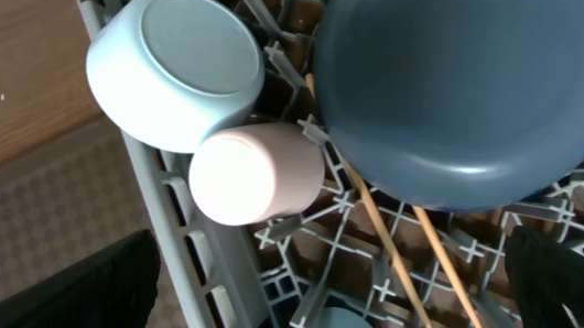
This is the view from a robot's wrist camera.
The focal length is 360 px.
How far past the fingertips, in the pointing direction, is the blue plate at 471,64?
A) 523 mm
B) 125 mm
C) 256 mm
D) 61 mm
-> B
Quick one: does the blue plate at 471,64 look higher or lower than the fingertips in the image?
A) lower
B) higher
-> B
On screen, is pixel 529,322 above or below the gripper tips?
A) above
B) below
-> B
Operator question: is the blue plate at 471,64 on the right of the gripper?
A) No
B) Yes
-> B
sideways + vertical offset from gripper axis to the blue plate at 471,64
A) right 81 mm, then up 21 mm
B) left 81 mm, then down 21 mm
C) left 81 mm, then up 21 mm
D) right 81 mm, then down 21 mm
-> A
